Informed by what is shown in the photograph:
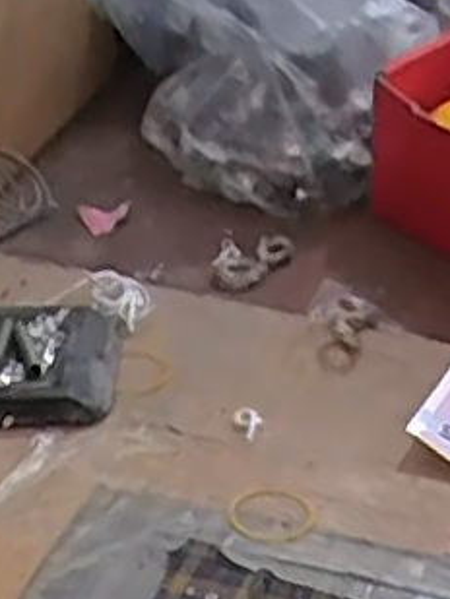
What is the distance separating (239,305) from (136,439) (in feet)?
0.309

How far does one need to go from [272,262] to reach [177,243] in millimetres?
50

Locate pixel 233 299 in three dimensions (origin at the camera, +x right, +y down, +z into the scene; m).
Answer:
(0.004, 0.000, 0.529)

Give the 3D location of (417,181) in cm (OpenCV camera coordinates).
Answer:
(8.7, -5.2, 53.5)

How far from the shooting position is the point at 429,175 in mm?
525

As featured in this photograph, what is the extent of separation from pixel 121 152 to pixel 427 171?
0.603ft

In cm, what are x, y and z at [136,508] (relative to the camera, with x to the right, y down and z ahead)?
(-3.3, 7.7, 42.6)

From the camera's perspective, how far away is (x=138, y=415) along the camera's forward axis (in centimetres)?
47.0

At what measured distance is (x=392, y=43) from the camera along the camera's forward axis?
0.556m

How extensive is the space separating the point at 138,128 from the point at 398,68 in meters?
0.161

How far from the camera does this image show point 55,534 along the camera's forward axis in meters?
0.418

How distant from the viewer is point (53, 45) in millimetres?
613

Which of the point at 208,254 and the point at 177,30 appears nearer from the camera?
the point at 208,254

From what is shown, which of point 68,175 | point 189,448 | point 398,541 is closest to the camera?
point 398,541

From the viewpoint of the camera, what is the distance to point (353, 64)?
0.566 m

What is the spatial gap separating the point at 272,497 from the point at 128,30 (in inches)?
11.95

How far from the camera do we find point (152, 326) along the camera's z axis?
0.513 meters

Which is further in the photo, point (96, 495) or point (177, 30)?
point (177, 30)

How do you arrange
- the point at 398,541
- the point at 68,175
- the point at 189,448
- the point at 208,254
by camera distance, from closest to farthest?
1. the point at 398,541
2. the point at 189,448
3. the point at 208,254
4. the point at 68,175

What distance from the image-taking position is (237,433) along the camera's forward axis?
0.458 meters

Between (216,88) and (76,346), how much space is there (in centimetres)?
19.4

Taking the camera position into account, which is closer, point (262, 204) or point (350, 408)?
point (350, 408)

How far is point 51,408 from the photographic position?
46.4 cm
